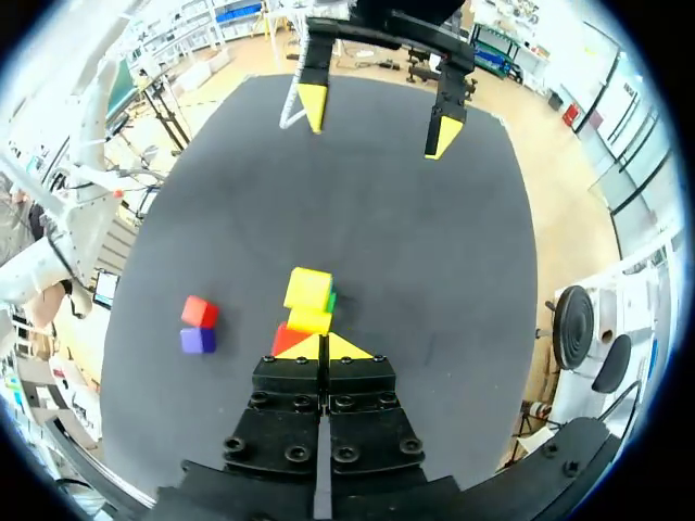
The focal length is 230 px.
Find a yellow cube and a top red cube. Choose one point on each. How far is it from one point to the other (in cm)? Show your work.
Yellow cube: at (310, 284), depth: about 17.9 cm
Top red cube: at (199, 314), depth: about 22.8 cm
Difference in the image plane: about 14.4 cm
Depth difference = 22.8 - 17.9 = 4.9 cm
Distance = sqrt(difference in the image plane^2 + depth difference^2) = sqrt(14.4^2 + 4.9^2) = 15.2 cm
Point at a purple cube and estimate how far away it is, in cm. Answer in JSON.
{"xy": [197, 339], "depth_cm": 21.7}
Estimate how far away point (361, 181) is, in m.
0.318
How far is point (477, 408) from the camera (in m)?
0.200
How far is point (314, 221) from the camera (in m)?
0.298
